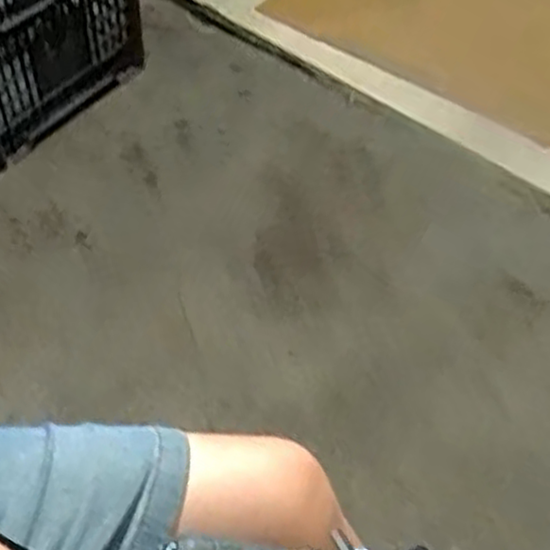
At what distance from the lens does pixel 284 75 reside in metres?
1.721

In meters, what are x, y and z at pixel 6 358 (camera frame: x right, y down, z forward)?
(-0.444, 0.137, 1.202)

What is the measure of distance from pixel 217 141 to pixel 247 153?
0.062m

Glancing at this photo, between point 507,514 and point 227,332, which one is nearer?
point 507,514

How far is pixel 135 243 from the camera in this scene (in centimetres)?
135.2

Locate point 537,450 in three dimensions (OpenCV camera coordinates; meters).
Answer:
(0.390, 0.264, 1.142)

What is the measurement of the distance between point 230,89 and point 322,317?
0.625m

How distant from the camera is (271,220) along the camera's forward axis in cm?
138.4

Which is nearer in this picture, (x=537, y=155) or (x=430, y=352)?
(x=430, y=352)

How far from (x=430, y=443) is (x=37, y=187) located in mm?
870

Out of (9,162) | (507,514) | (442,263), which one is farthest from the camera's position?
(9,162)

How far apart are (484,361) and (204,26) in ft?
3.531

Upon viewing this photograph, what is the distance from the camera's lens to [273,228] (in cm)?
137.4

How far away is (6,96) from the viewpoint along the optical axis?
4.630 ft

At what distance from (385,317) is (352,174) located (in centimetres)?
31.4

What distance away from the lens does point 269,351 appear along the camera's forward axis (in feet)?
4.010

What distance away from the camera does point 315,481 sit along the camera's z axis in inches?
23.38

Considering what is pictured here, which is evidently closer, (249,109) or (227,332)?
(227,332)

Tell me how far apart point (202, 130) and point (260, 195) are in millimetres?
197

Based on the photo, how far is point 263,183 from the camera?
4.807 ft

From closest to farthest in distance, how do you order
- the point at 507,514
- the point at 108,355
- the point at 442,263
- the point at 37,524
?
the point at 37,524, the point at 507,514, the point at 108,355, the point at 442,263

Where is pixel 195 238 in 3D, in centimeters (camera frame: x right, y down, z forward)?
(-14.6, -6.4, 136.8)

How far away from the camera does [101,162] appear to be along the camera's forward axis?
4.886ft
